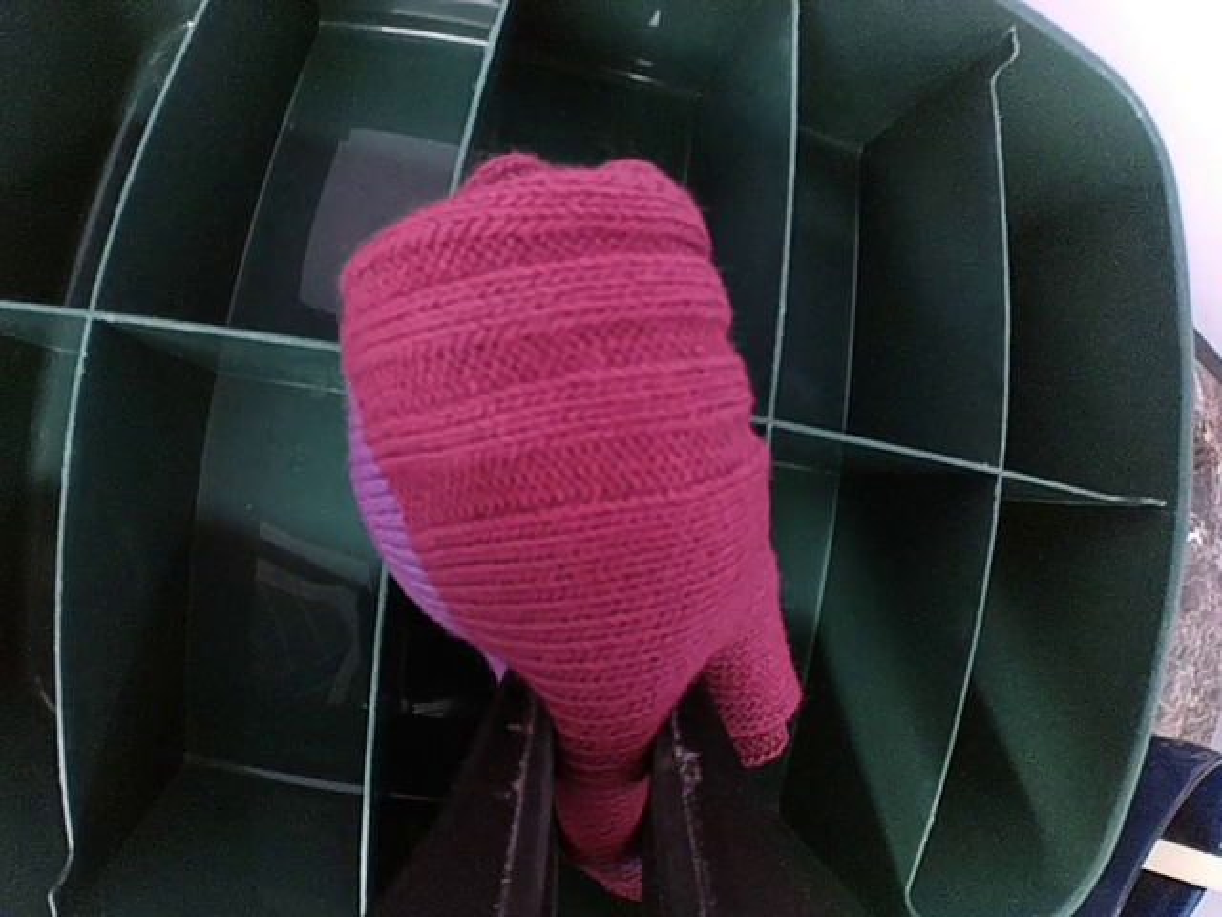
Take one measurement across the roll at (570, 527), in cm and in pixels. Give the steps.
Physical size: about 4.4 cm
Opposite edges: (394, 574), (771, 474)
Size in the image = sqrt((771 - 394)^2 + (574 - 474)^2) = 390 px
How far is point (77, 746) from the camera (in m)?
0.089
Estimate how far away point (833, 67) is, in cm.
15.3
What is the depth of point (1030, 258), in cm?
17.7
